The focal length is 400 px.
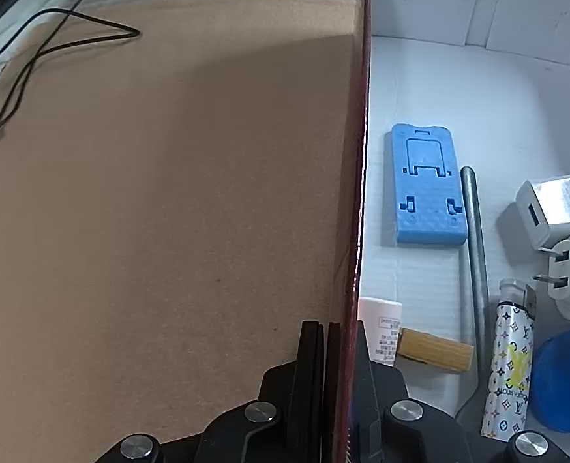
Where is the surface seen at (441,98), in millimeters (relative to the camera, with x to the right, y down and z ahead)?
(103, -90, 244)

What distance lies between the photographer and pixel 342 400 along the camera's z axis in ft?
0.25

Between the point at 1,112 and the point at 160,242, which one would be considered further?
the point at 1,112

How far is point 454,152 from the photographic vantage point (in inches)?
8.46

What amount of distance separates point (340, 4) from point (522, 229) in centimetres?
24.7

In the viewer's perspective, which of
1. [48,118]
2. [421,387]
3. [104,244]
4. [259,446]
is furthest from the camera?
[48,118]

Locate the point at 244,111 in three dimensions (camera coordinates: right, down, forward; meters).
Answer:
(-0.027, -0.078, 0.254)

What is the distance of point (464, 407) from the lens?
0.506 ft

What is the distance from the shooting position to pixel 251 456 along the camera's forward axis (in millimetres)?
71

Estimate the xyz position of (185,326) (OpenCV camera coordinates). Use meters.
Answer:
(-0.049, 0.046, 0.190)

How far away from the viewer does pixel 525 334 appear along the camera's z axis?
15.4 centimetres

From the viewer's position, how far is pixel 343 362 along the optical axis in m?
0.08

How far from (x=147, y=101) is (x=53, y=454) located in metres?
0.24

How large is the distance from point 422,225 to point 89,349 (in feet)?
0.60

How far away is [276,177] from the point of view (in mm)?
226

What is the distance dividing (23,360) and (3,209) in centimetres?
11.6

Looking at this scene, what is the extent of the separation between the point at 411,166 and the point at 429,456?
0.570ft

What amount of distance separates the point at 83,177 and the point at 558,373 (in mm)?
294

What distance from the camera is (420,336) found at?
0.16m

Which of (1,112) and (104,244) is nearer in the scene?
(104,244)

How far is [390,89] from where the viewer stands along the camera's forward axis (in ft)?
0.82

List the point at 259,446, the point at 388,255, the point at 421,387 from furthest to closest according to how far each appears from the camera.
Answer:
the point at 388,255 → the point at 421,387 → the point at 259,446
